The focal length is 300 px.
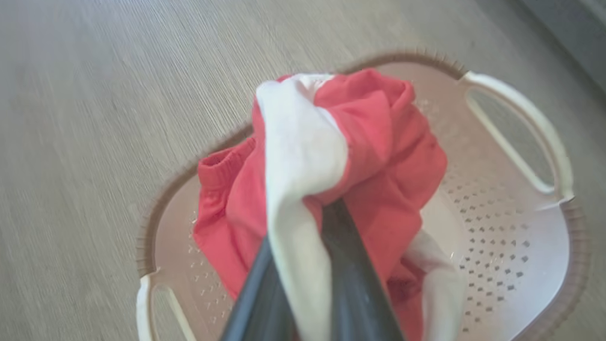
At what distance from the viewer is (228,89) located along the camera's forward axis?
40.8 cm

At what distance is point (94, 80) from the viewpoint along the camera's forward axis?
0.442 metres

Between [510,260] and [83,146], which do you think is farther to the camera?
[83,146]

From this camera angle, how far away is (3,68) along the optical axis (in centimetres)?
47.1

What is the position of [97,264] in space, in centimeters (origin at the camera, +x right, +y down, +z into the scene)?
(-26.2, 12.0, 39.0)

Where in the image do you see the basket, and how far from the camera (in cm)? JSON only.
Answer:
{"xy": [498, 234], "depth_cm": 26.3}

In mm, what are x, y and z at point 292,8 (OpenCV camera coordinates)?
(-16, -236, 418)

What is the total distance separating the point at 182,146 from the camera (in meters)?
0.402

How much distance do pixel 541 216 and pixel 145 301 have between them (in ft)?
0.947

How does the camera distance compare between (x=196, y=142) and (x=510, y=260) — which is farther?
(x=196, y=142)

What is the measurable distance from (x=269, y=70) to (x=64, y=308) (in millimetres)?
404

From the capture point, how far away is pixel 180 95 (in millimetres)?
417

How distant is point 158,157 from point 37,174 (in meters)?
0.185

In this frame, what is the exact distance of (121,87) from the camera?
0.433m

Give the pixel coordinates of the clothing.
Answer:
[383,150]

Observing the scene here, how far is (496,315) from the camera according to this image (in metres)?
0.213

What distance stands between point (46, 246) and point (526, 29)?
70.9 cm

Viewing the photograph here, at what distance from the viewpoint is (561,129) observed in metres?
0.337

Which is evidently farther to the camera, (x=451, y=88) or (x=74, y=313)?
(x=74, y=313)
